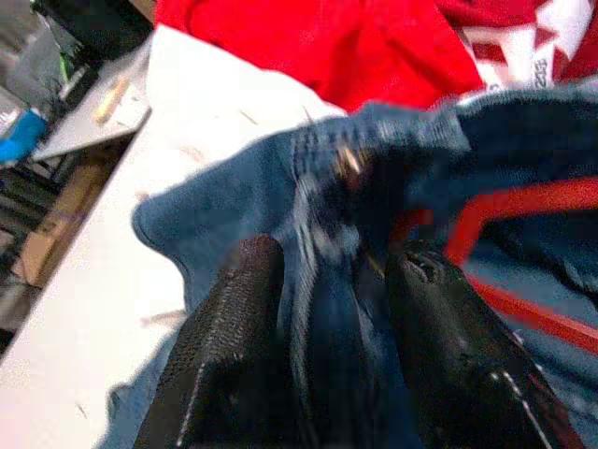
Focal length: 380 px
* **camera depth of the surface at 326,376:** 0.10 m
* **camera depth of the surface at 398,235:** 0.13 m
* **camera depth of the surface at 569,52:** 0.19 m
* **camera depth of the surface at 234,23:** 0.27 m
